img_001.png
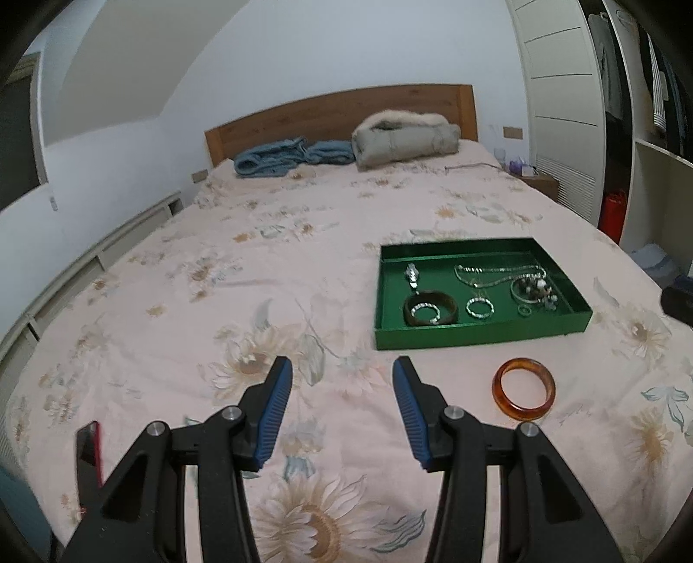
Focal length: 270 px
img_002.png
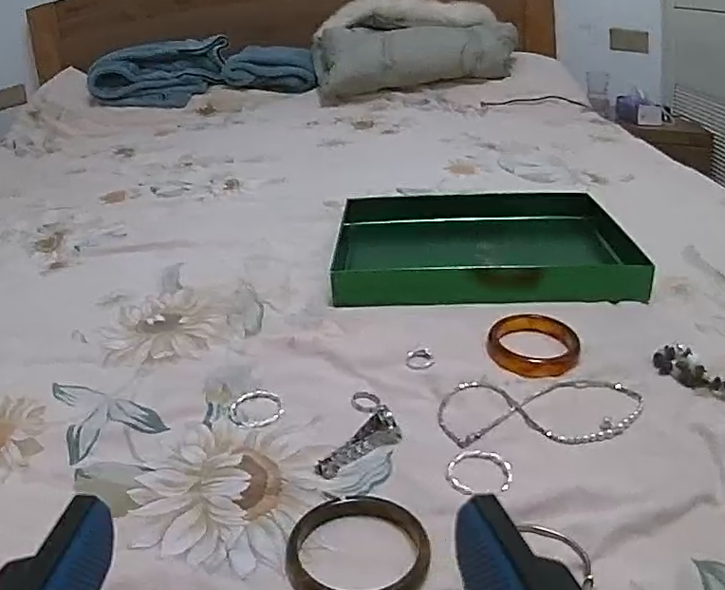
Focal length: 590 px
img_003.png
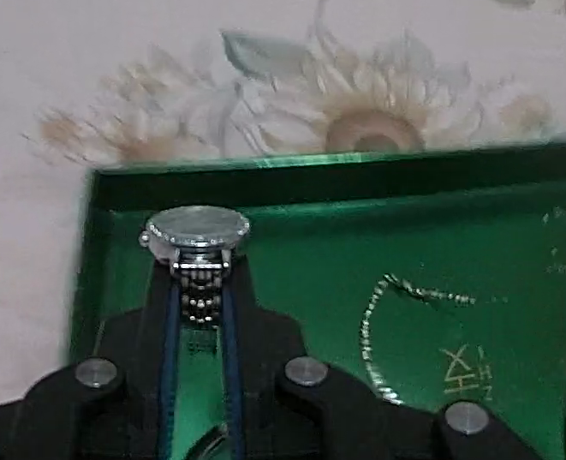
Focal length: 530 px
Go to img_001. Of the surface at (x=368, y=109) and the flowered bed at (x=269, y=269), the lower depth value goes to the flowered bed at (x=269, y=269).
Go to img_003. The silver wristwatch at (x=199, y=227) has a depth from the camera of 115 millimeters.
